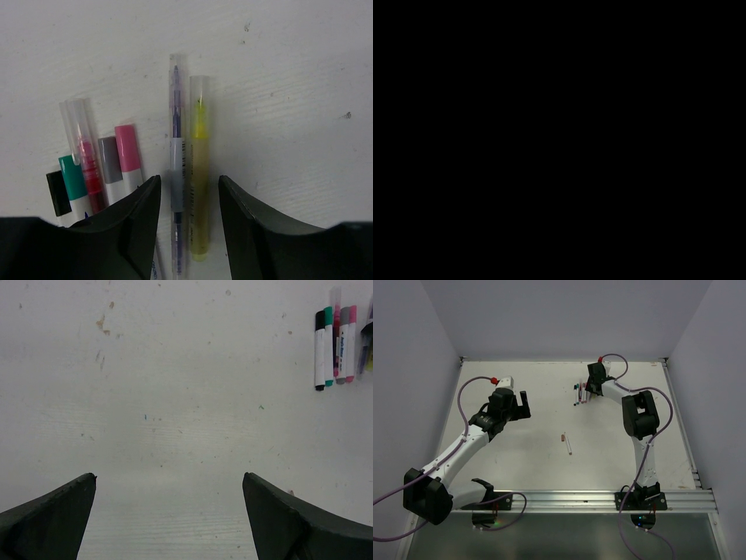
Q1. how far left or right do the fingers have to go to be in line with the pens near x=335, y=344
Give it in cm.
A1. 23.7 cm right, approximately.

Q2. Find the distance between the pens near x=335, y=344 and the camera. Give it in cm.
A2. About 37.3 cm from the camera.

